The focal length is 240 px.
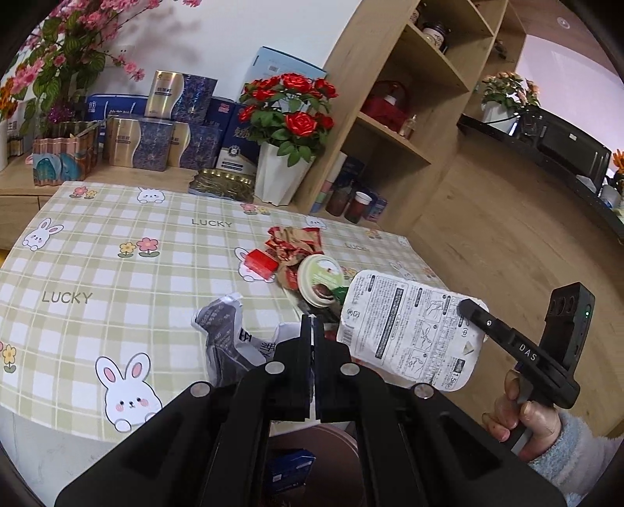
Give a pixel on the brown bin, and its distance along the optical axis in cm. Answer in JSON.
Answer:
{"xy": [312, 445], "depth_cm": 42.1}

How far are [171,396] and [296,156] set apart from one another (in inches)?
22.21

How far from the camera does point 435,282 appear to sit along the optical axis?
76.6cm

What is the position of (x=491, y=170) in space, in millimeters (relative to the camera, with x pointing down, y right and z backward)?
(-346, 704, -687)

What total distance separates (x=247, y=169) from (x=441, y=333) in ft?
2.80

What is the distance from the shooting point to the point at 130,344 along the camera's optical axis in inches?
8.57

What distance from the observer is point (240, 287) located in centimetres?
38.1

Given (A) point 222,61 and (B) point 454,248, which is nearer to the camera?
(A) point 222,61

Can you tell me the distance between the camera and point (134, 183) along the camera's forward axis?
0.53 meters

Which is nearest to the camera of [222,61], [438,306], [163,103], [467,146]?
[438,306]

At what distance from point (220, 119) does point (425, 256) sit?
969 mm

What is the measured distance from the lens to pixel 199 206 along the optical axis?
519 millimetres

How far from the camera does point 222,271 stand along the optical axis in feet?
1.29

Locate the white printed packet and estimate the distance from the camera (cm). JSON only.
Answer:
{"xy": [410, 328], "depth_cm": 23.9}

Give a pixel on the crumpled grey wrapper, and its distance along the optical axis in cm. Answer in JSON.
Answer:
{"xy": [222, 332], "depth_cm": 13.4}

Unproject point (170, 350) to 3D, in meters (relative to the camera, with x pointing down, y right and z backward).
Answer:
(0.111, -0.172, -0.243)

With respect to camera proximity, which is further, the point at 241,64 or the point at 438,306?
the point at 241,64

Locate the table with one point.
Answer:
(98, 242)

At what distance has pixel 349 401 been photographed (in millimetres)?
68

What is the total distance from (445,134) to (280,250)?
0.83 meters

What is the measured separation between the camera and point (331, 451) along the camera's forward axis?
40.0cm
